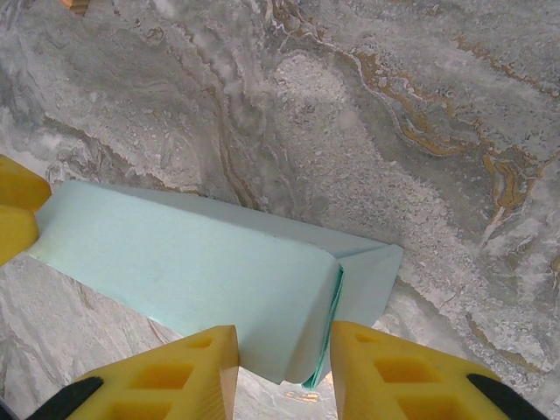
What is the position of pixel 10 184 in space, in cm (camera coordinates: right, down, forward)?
(-13.9, -1.3, 17.4)

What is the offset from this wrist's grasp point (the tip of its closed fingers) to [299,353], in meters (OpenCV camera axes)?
(0.004, 0.004, 0.001)

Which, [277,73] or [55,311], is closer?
[277,73]

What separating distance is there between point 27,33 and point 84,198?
375 mm

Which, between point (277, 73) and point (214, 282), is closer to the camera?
point (214, 282)

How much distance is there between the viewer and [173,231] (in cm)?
13.1

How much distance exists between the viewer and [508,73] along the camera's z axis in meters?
0.170

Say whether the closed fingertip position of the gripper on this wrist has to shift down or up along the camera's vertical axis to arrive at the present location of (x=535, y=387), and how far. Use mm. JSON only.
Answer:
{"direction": "down", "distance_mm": 48}

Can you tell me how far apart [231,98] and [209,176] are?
60mm

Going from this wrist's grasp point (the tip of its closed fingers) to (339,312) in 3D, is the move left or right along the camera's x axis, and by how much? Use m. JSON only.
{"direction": "right", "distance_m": 0.018}

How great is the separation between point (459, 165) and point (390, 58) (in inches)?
2.92

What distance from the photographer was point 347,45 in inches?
8.28

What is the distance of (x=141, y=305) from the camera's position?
0.119 meters

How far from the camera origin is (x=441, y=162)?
183 mm

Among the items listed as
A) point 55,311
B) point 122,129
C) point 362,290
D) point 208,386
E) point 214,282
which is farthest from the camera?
point 55,311

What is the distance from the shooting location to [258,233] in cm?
11.8

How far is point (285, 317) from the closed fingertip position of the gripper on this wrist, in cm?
0.7

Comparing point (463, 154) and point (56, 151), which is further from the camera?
point (56, 151)

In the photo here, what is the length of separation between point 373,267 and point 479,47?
0.132 m

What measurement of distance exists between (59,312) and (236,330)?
0.335 meters

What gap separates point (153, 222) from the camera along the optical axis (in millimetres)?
137

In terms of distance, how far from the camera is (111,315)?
1.017 ft

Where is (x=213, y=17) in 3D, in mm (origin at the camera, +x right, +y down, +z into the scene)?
(-52, -150, 263)

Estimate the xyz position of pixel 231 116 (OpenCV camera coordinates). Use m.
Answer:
(-0.037, -0.069, 0.252)

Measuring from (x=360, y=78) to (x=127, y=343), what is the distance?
28.5 centimetres

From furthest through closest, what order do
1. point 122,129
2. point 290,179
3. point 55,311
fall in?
point 55,311
point 122,129
point 290,179

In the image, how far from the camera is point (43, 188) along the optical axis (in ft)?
0.595
